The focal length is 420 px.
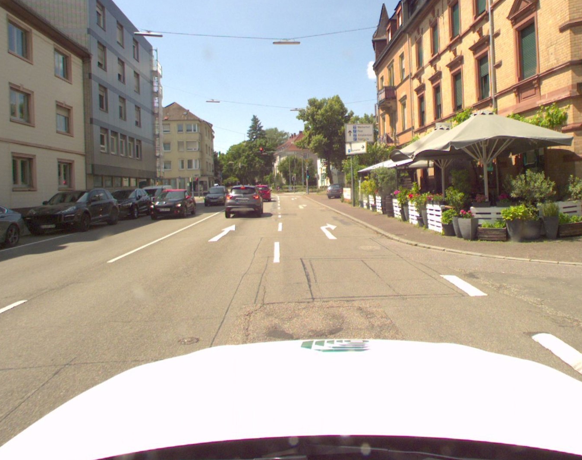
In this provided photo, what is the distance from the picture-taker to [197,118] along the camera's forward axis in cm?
7086

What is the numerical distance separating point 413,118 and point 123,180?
2205 centimetres

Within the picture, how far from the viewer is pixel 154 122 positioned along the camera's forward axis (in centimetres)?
3971

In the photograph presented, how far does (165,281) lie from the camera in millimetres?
7154

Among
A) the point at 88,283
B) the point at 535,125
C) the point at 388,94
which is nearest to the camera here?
the point at 88,283

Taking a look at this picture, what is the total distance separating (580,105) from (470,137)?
3328 mm

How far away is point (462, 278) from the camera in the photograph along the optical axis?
6.72 meters

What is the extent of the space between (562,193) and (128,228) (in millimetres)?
15485

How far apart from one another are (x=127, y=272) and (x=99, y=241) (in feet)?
19.4

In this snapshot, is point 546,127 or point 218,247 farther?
point 546,127

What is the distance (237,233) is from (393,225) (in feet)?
18.1

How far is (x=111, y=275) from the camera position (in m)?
7.86

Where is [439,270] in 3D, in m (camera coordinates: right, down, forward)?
(2.67, 0.71, 7.35)

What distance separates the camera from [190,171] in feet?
225

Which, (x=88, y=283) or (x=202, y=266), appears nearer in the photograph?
(x=88, y=283)

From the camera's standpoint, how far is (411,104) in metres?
25.2

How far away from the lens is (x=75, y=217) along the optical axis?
16.8 metres

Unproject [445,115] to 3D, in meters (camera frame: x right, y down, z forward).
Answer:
(7.95, -5.76, 20.21)

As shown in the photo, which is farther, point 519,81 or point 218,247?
point 519,81

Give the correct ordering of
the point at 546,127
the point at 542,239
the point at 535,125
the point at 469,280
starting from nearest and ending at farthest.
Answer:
the point at 469,280 → the point at 542,239 → the point at 535,125 → the point at 546,127

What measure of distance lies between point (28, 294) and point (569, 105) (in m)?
13.2

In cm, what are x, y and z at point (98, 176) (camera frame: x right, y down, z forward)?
(-1245, -354, 2847)

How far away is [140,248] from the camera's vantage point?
11160 mm
